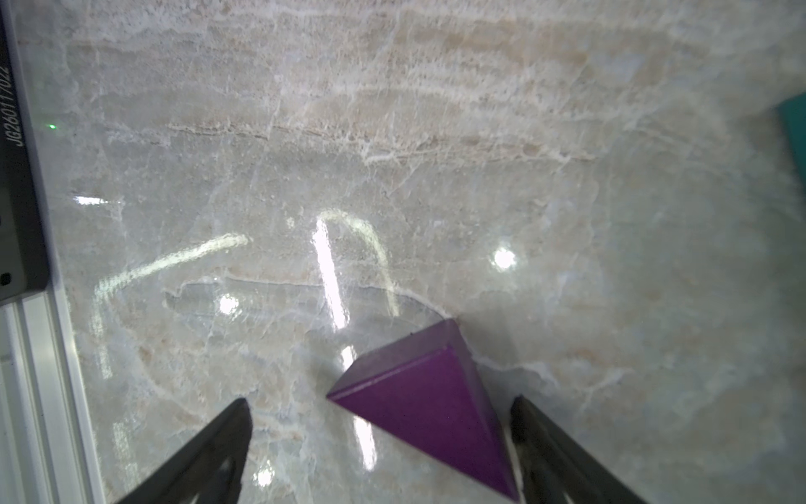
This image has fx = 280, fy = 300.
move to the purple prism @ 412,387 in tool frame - 0.007 m right, 0.021 m up, 0.008 m back.
